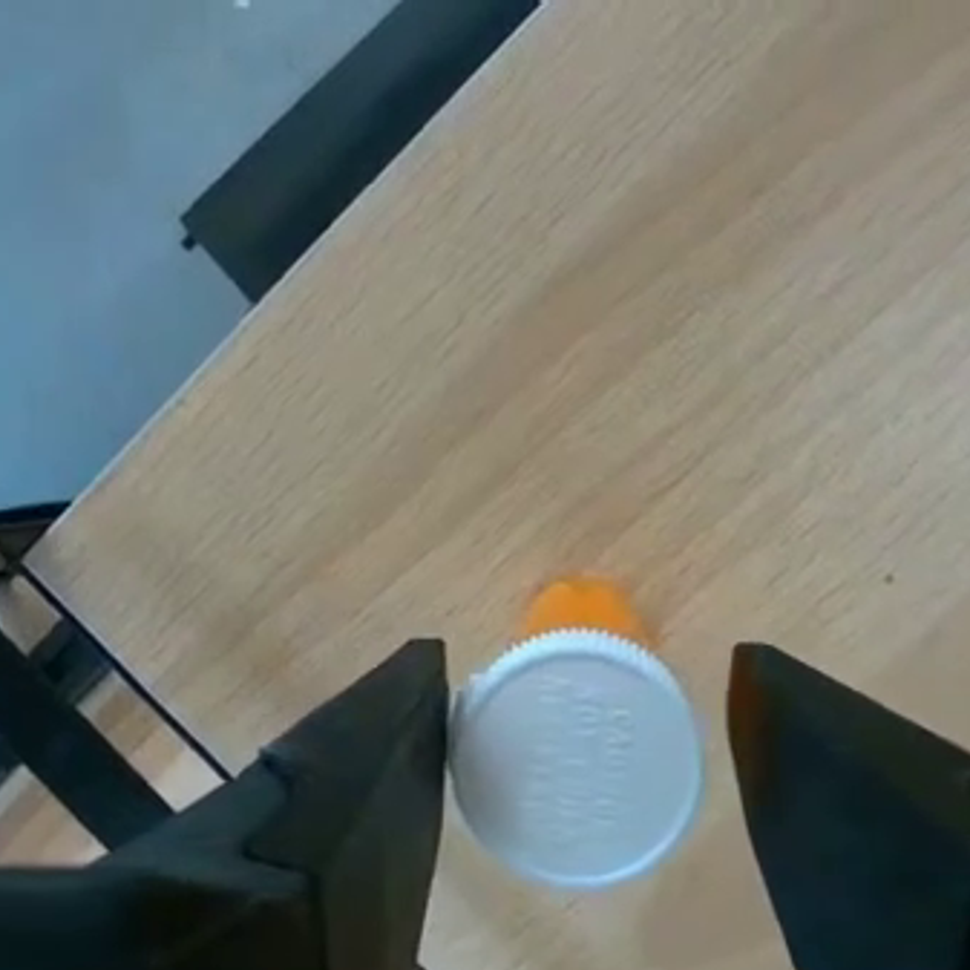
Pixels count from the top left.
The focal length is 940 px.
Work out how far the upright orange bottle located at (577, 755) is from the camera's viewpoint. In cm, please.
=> 9.1 cm
